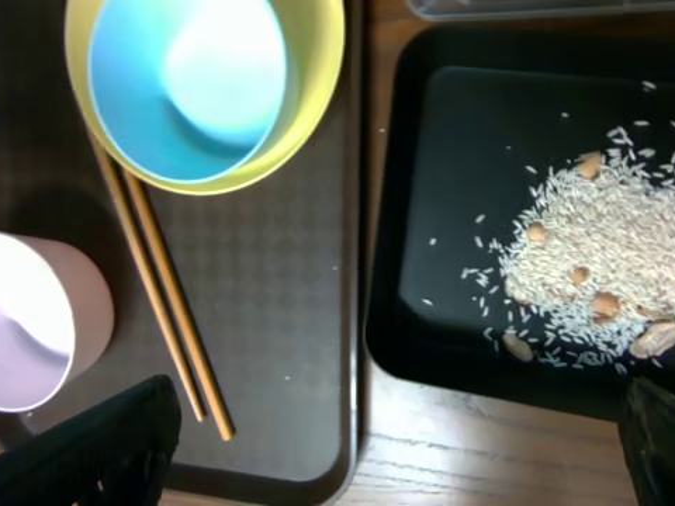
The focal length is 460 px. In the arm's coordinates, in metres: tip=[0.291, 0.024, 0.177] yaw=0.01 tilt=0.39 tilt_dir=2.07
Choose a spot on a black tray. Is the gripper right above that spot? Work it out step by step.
Black tray: pixel (490, 83)
Where the gripper would land: (453, 282)
Offset right in the picture ≈ 0.019 m
Offset up in the picture ≈ 0.115 m
Picture right, in the arm's axes = (cos(yaw), sin(yaw)) = (cos(0.01), sin(0.01)) = (1.000, 0.010)
Picture up, in the arm's axes = (-sin(yaw), cos(yaw)) = (-0.010, 1.000)
Move = offset right × picture right + offset up × picture up = 0.019 × (1.000, 0.010) + 0.115 × (-0.010, 1.000) = (0.018, 0.115) m
New position = tip + move = (0.291, 0.024) + (0.018, 0.115) = (0.309, 0.139) m
Length of the move = √(0.018² + 0.115²) = 0.116 m
Lined up (within 0.02 m)? 0.116 ≥ 0.02, so no
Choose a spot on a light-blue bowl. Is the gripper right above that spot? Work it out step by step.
Light-blue bowl: pixel (187, 55)
Where the gripper would land: (453, 282)
Offset right in the picture ≈ -0.170 m
Offset up in the picture ≈ 0.140 m
Picture right, in the arm's axes = (cos(yaw), sin(yaw)) = (cos(0.01), sin(0.01)) = (1.000, 0.010)
Picture up, in the arm's axes = (-sin(yaw), cos(yaw)) = (-0.010, 1.000)
Move = offset right × picture right + offset up × picture up = -0.170 × (1.000, 0.010) + 0.140 × (-0.010, 1.000) = (-0.171, 0.138) m
New position = tip + move = (0.291, 0.024) + (-0.171, 0.138) = (0.120, 0.162) m
Length of the move = √((-0.171)² + 0.138²) = 0.220 m
Lined up (within 0.02 m)? 0.220 ≥ 0.02, so no
